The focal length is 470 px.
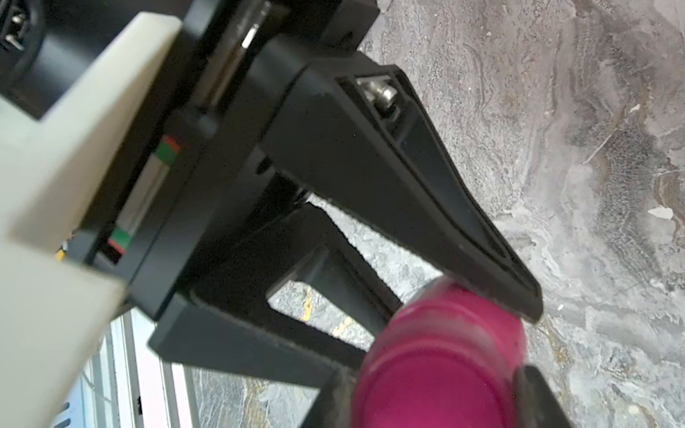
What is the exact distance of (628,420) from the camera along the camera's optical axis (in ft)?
0.794

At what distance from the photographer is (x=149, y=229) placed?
109mm

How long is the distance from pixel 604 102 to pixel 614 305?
117 mm

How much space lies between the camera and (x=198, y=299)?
0.120 meters

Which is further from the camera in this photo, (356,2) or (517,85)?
(517,85)

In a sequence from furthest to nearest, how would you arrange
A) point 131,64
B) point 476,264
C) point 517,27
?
1. point 517,27
2. point 476,264
3. point 131,64

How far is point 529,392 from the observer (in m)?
0.084

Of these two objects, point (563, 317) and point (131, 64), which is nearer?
point (131, 64)

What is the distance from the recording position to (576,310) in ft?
0.856

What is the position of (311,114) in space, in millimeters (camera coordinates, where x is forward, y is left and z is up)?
(94, 6, 19)

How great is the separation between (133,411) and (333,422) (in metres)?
0.358

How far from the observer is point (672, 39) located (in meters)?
0.250

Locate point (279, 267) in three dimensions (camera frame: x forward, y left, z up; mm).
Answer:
(139, 16, -13)

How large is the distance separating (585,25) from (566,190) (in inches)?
4.31

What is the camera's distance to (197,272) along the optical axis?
0.122 metres

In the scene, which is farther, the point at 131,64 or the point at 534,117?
the point at 534,117

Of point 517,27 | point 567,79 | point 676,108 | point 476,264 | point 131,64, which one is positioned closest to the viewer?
point 131,64

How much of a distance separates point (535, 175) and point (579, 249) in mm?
51

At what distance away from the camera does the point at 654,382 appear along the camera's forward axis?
238 millimetres

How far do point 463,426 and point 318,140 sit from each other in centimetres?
5.7

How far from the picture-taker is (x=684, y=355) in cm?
23.2

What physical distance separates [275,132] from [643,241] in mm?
243

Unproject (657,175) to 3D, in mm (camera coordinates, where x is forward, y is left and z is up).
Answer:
(246, -188, 19)
